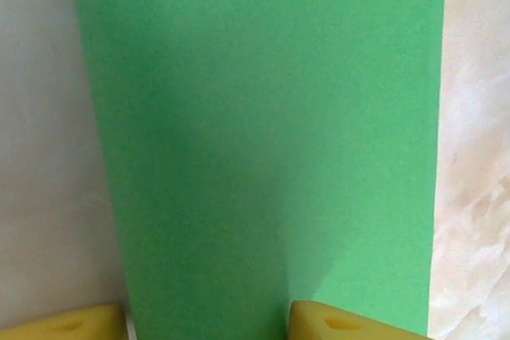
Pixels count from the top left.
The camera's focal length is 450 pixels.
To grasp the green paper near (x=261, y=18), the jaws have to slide right.
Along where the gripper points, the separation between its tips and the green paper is 1.8 centimeters.
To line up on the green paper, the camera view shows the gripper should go up.
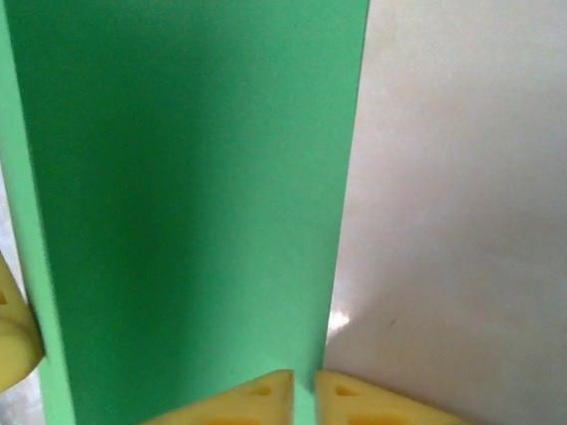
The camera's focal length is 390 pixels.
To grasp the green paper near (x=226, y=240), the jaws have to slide left.
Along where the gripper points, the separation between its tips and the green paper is 2.4 centimeters.
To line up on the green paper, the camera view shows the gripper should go up.
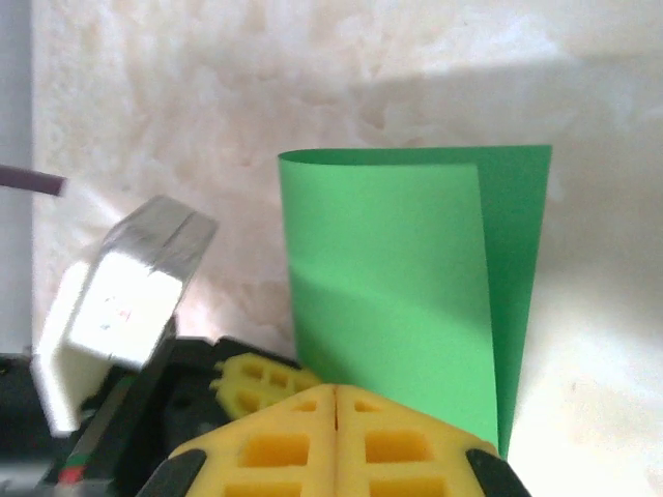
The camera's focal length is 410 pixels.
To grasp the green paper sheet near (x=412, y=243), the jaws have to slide right.
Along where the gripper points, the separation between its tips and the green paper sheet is 4.3 centimeters.
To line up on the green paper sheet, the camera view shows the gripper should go up.
